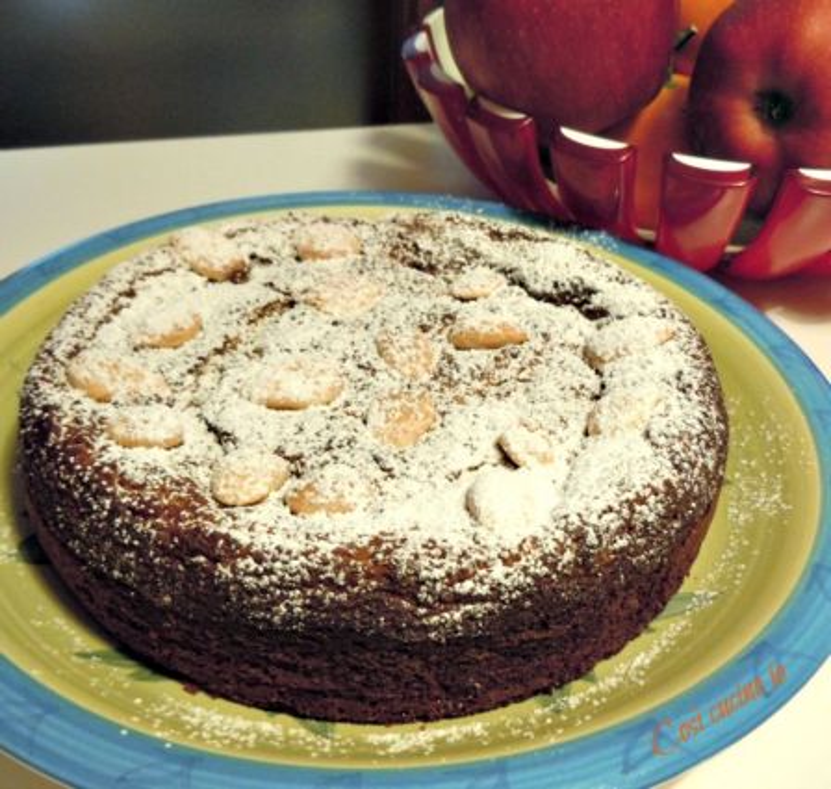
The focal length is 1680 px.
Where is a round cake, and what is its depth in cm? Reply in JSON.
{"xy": [371, 457], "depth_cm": 52.8}
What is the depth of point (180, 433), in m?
0.532
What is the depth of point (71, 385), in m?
0.555
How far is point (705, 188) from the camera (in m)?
0.645
